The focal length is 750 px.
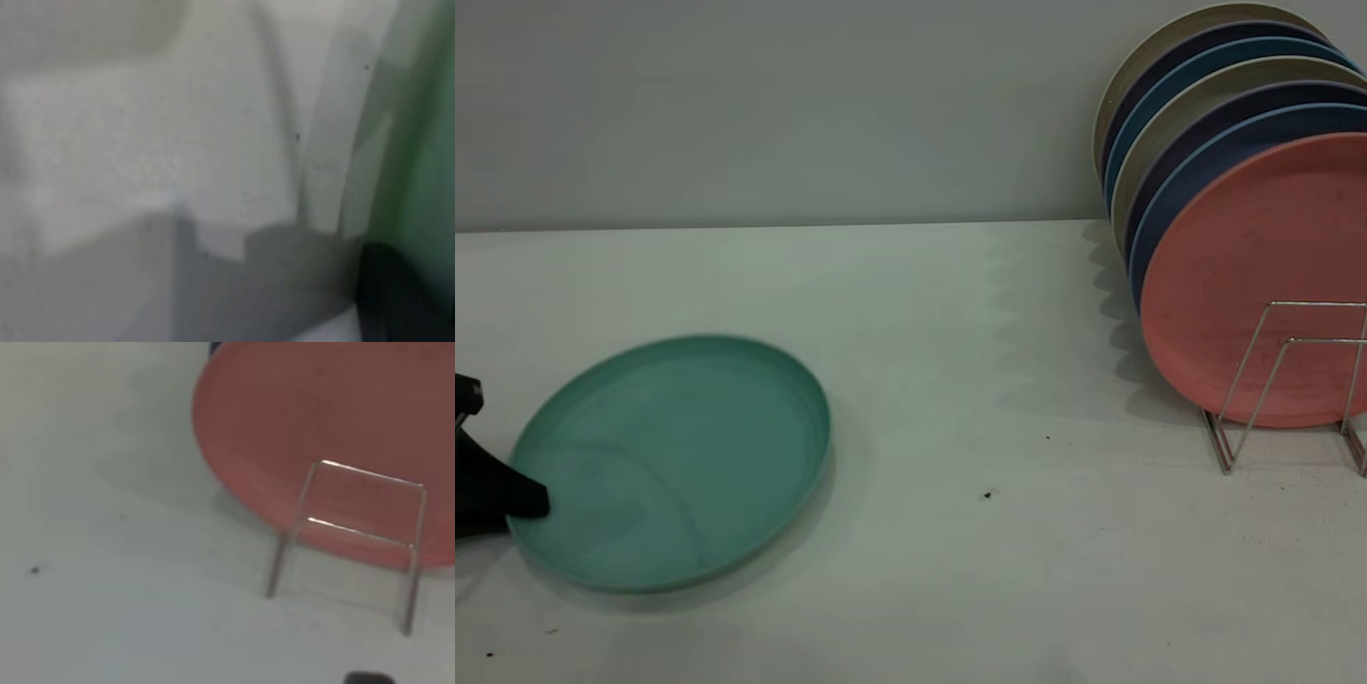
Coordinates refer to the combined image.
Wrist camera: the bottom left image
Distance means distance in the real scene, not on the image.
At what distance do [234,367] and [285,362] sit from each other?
0.091 ft

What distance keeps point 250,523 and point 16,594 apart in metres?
0.158

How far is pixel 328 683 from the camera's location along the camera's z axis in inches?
17.47

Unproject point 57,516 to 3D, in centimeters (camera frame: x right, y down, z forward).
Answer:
(-11.4, 0.2, 50.6)

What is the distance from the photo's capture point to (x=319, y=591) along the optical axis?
18.61 inches

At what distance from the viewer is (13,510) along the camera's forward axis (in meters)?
0.510

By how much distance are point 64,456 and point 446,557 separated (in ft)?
0.865

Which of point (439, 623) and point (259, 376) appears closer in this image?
point (259, 376)

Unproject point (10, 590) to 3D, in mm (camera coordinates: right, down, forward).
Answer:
(-139, 50, 480)

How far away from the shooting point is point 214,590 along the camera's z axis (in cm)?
47.6

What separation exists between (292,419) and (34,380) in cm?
23.1

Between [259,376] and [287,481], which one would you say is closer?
[259,376]

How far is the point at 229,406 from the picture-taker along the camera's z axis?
17.05 inches

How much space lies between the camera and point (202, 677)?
448 millimetres

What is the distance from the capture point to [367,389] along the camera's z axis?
0.391 meters

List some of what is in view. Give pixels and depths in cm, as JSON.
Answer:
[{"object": "rack", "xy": [306, 491], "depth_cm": 46.8}]

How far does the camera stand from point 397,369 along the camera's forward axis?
0.373 meters
